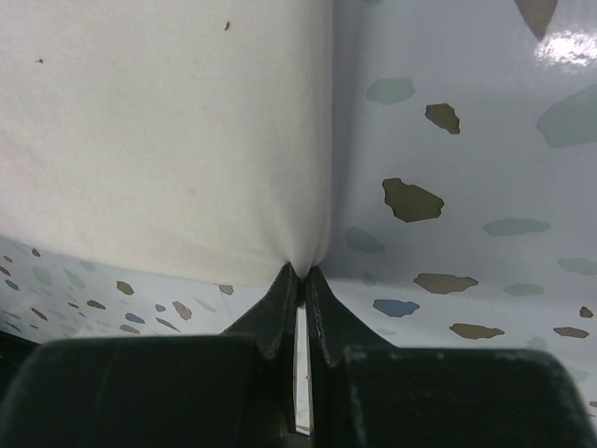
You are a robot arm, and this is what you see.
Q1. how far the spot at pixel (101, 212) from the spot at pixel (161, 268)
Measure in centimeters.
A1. About 3.7 centimeters.

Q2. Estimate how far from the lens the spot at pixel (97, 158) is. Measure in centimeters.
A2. Approximately 13.6 centimeters.

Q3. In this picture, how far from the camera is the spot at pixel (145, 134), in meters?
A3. Close to 0.121 meters.

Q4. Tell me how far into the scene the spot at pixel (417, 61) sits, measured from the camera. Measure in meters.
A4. 0.083 meters or so.

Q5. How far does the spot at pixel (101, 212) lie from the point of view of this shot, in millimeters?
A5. Maybe 158 millimeters.

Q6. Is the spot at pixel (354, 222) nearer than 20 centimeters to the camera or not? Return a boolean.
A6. true

